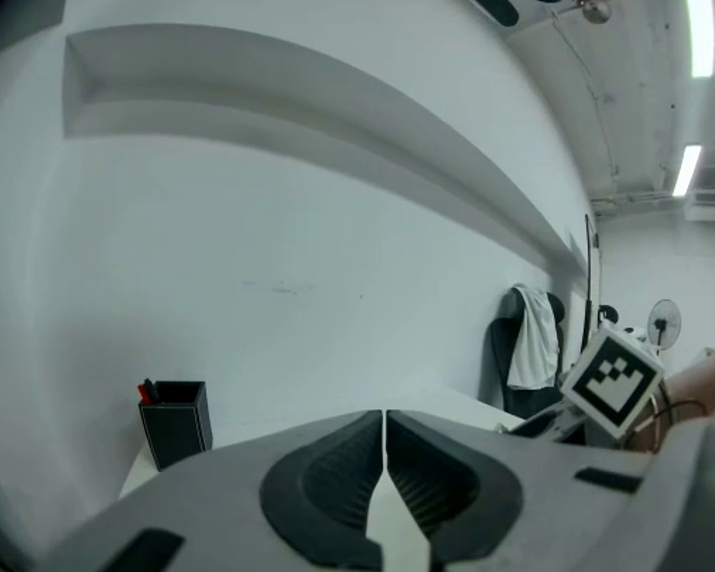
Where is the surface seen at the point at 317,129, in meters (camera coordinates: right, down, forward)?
(-0.105, -0.385, 0.465)

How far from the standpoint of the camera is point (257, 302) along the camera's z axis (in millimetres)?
412

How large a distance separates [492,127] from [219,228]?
855 millimetres

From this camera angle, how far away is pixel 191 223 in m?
0.355

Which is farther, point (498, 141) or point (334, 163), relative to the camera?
point (498, 141)

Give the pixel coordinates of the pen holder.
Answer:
[175, 422]

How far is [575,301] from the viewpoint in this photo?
5.990 feet

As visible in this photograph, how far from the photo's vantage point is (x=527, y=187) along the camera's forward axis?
67.2cm

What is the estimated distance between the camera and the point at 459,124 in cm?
46.5

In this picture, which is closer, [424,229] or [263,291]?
[263,291]

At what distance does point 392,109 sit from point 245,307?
55.5cm

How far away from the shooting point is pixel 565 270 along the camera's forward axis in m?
1.534

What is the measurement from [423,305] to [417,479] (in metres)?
0.570

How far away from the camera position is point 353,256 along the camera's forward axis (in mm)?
509

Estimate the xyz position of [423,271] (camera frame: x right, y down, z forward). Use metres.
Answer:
(0.194, -0.043, 0.612)

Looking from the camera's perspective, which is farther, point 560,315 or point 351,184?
point 560,315

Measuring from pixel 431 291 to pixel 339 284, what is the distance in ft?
0.989

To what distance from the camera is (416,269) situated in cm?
59.9
